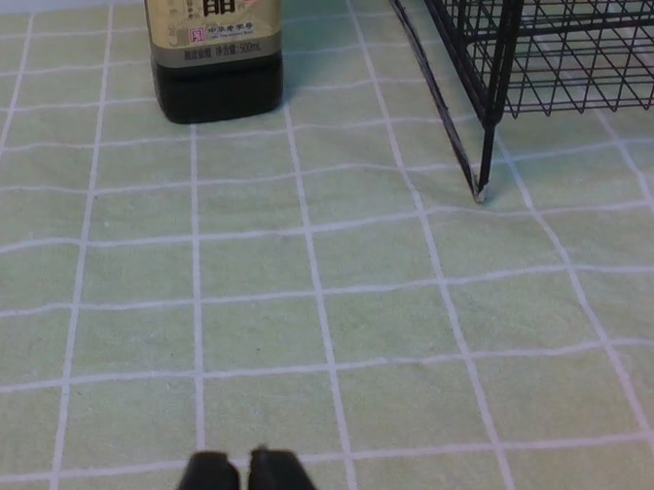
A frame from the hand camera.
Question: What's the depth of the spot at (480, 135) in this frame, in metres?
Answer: Around 0.453 m

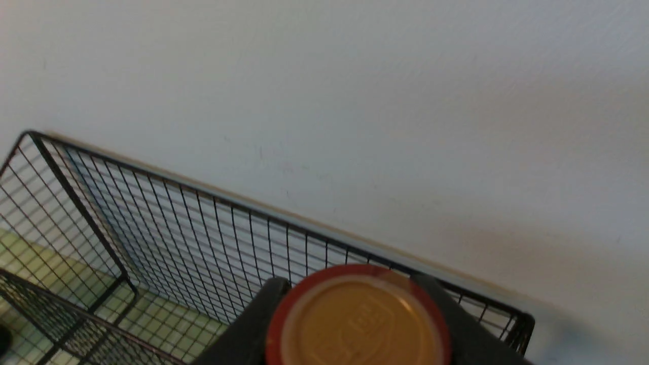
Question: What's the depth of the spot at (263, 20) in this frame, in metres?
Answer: Around 0.194 m

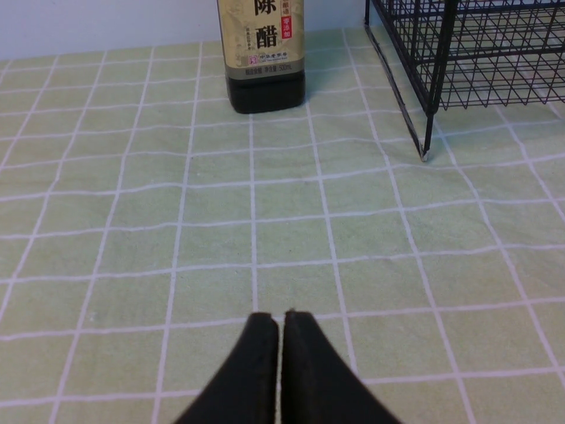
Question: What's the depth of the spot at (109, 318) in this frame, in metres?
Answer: Around 0.306 m

